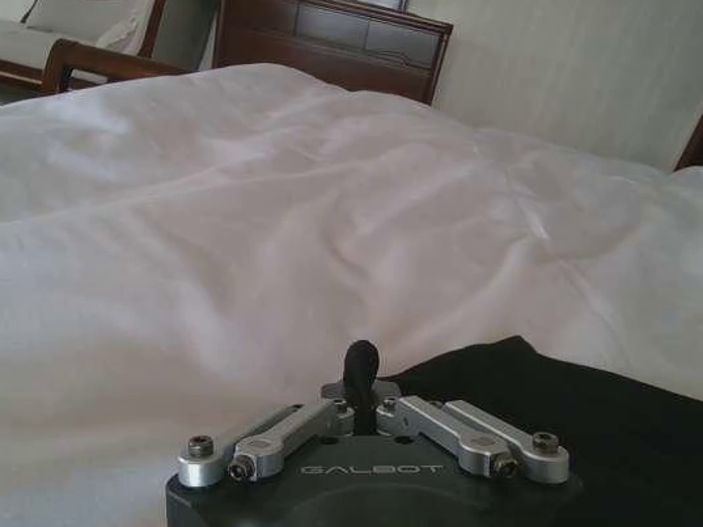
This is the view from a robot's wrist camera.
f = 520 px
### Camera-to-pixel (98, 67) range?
1.25 metres

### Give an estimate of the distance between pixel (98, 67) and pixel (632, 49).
2.87 metres

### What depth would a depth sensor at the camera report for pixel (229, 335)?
0.23 metres

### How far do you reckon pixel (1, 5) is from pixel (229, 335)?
3.83 metres

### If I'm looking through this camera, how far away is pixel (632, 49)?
2.96 metres

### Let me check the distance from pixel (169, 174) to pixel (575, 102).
3.18 metres

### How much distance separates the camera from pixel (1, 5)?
3.03 metres

